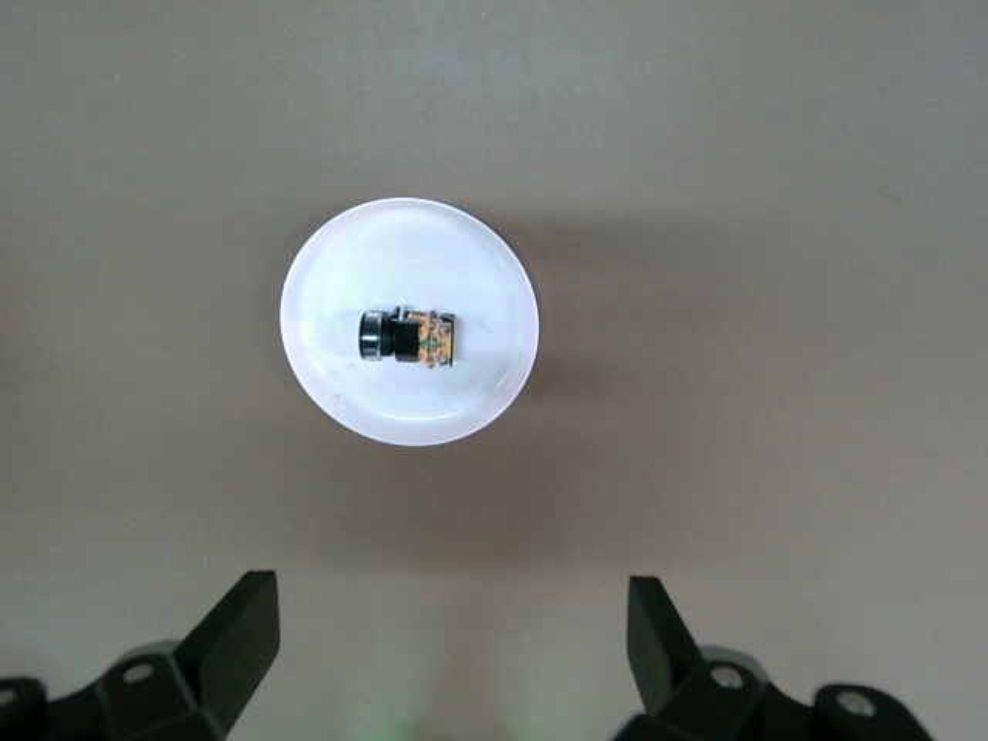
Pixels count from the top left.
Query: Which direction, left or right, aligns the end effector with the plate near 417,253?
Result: left
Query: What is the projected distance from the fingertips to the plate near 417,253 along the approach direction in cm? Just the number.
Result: 27.8
